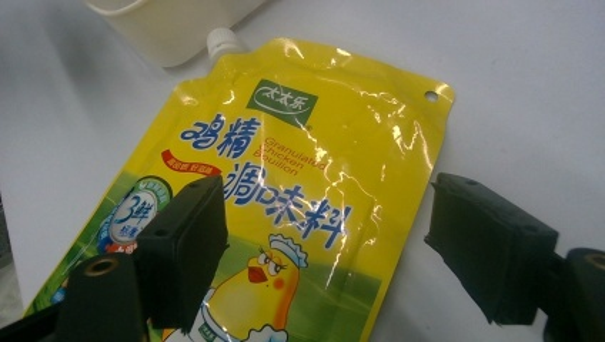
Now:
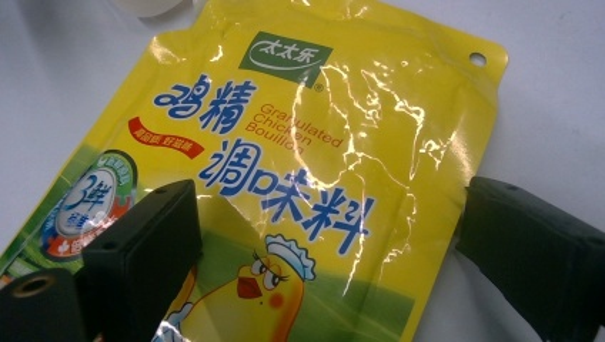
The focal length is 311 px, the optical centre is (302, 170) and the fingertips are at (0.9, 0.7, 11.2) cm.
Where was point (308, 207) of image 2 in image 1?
[301, 213]
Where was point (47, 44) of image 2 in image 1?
[86, 89]
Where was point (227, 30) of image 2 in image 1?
[237, 79]
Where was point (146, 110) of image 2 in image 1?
[174, 143]
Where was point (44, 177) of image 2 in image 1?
[90, 200]
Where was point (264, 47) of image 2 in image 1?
[266, 92]
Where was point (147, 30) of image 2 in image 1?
[169, 76]
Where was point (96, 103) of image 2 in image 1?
[129, 137]
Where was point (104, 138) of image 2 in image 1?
[141, 167]
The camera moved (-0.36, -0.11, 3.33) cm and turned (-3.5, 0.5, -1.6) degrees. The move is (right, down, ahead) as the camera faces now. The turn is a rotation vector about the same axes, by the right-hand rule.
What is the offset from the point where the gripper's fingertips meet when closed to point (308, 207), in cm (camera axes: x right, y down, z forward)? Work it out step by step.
Match in image 1: (301, 213)
Lens distortion: small
Corrected for the turn = (301, 213) rotated by (3.5, -0.5, 1.6) degrees = (297, 194)
Disparity in y = 194 - 207 = -13 px
Pixels from centre = 194 - 170 = 24 px
Depth = (focal length · move down - pixels from centre · move ahead) / disparity = (311 · (-0.11) - 24 · 3.33) / (-13) = (-34.21 - 79.92) / (-13) = -114.13 / (-13) = 8.8 cm
Right of the camera = (x - centre x) · depth / focal length = (308 - 302) · 8.8 / 311 = 0.2 cm
Down from the camera = (y - centre y) · depth / focal length = (207 - 170) · 8.8 / 311 = 1.0 cm
From the fingertips = (right, down, depth) - fingertips = (0.2, 1.0, 8.8) - (0.9, 0.7, 11.2) = (-0.7, 0.3, -2.4) cm
Between the fingers? yes
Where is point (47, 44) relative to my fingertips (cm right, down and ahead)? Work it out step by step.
Match in image 1: (86, 89)
Lens distortion: small
Corrected for the turn = (86, 89) rotated by (3.5, -0.5, 1.6) degrees = (81, 62)
Disparity in x = 81 - 47 = 34 px
Pixels from centre = 81 - 302 = -221 px
Depth = (focal length · move right - pixels from centre · move ahead) / disparity = (311 · (-0.36) - (-221) · 3.33) / 34 = (-111.96 - (-735.93)) / 34 = 623.97 / 34 = 18.4 cm
Right of the camera = (x - centre x) · depth / focal length = (47 - 302) · 18.4 / 311 = -15.1 cm
Down from the camera = (y - centre y) · depth / focal length = (44 - 170) · 18.4 / 311 = -7.5 cm
From the fingertips = (right, down, depth) - fingertips = (-15.1, -7.5, 18.4) - (0.9, 0.7, 11.2) = (-16.0, -8.2, 7.2) cm
Between the fingers? no
